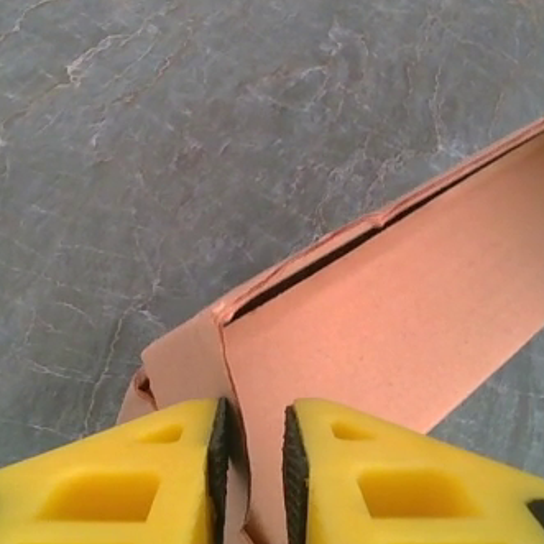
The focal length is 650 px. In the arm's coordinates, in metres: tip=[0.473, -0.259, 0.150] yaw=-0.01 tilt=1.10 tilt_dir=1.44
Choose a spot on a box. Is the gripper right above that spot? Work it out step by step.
Box: pixel (421, 295)
Going straight down, the gripper lands at: (252, 433)
Error right in the image ~ 0.042 m
Error up in the image ~ 0.037 m
Image right, in the arm's axes = (cos(yaw), sin(yaw)) = (cos(-0.01), sin(-0.01)) = (1.000, -0.010)
Image up, in the arm's axes = (-sin(yaw), cos(yaw)) = (0.010, 1.000)
Move = error right * image right + error up * image up = 0.042 * (1.000, -0.010) + 0.037 * (0.010, 1.000) = (0.042, 0.037) m
New position = tip + move = (0.473, -0.259) + (0.042, 0.037) = (0.515, -0.222) m
Length of the move = sqrt(0.042**2 + 0.037**2) = 0.056 m
Lined up (within 0.02 m)? 0.056 >= 0.02, so no
